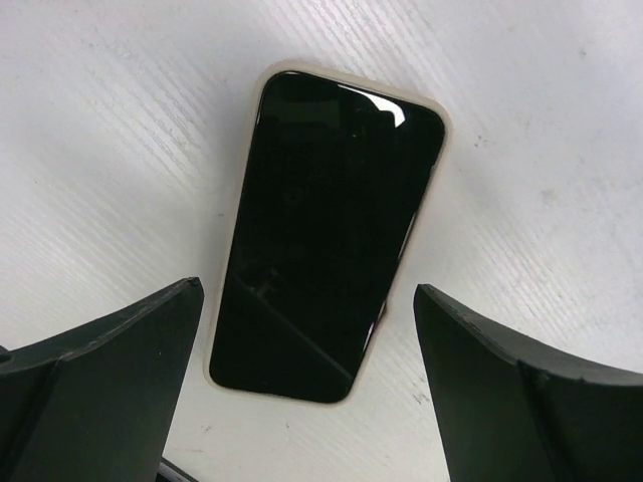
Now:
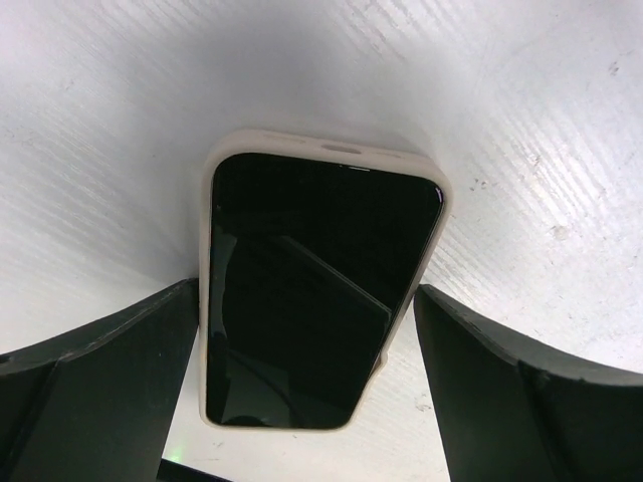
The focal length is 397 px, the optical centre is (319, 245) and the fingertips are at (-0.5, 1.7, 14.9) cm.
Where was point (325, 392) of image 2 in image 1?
[330, 348]
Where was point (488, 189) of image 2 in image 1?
[489, 147]
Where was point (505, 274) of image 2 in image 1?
[502, 238]
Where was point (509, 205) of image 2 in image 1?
[505, 165]
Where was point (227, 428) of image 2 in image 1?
[229, 392]
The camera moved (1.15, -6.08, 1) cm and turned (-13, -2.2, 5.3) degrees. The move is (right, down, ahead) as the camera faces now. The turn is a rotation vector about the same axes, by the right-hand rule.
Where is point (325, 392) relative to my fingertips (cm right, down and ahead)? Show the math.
In image 1: (330, 348)
Lens distortion: small
With the camera's turn undone = (330, 348) rotated by (13, 2.2, -5.3) degrees = (350, 254)
Shift in y = 254 − 392 = -138 px
Pixels from centre = 254 − 245 = 9 px
Depth = (focal length × move down − pixels from centre × move ahead) / shift = (397 × (-6.08) − 9 × 1) / (-138) = (-2413.76 − 9) / (-138) = -2422.76 / (-138) = 17.6 cm
Right of the camera = (x − centre x) × depth / focal length = (325 − 319) × 17.6 / 397 = 0.3 cm
Down from the camera = (y − centre y) × depth / focal length = (392 − 245) × 17.6 / 397 = 6.5 cm
From the fingertips = (right, down, depth) − fingertips = (0.3, 6.5, 17.6) − (-0.5, 1.7, 14.9) = (0.8, 4.8, 2.7) cm
Between the fingers? no
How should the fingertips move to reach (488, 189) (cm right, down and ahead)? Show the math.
In image 1: (489, 147)
Lens distortion: small
With the camera's turn undone = (489, 147) rotated by (13, 2.2, -5.3) degrees = (509, 23)
Shift in y = 23 − 189 = -166 px
Pixels from centre = 23 − 245 = -222 px
Depth = (focal length × move down − pixels from centre × move ahead) / shift = (397 × (-6.08) − (-222) × 1) / (-166) = (-2413.76 − (-222)) / (-166) = -2191.76 / (-166) = 13.2 cm
Right of the camera = (x − centre x) × depth / focal length = (488 − 319) × 13.2 / 397 = 5.6 cm
Down from the camera = (y − centre y) × depth / focal length = (189 − 245) × 13.2 / 397 = -1.9 cm
From the fingertips = (right, down, depth) − fingertips = (5.6, -1.9, 13.2) − (-0.5, 1.7, 14.9) = (6.1, -3.6, -1.7) cm
Between the fingers? no
